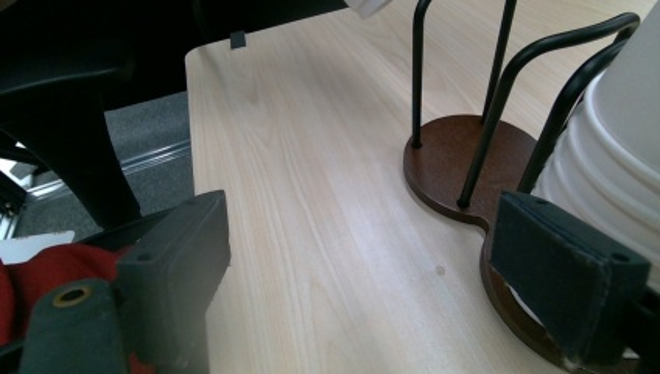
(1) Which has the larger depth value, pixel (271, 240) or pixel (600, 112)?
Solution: Pixel (271, 240)
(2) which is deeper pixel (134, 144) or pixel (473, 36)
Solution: Pixel (134, 144)
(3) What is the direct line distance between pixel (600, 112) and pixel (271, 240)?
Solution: 19.8 cm
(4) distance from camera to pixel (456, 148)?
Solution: 26.7 cm
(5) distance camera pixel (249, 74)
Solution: 40.0 cm
